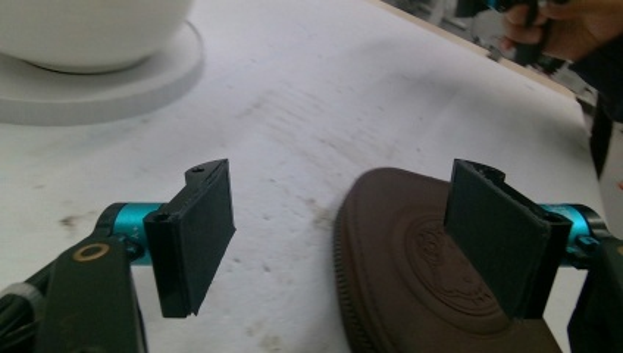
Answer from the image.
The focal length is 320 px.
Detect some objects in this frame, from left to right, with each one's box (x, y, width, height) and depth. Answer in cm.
- white round bowl: [0, 0, 192, 74], 14.5 cm
- white round coaster: [0, 22, 203, 104], 16.2 cm
- brown leather zipper case: [335, 160, 231, 193], 15.5 cm

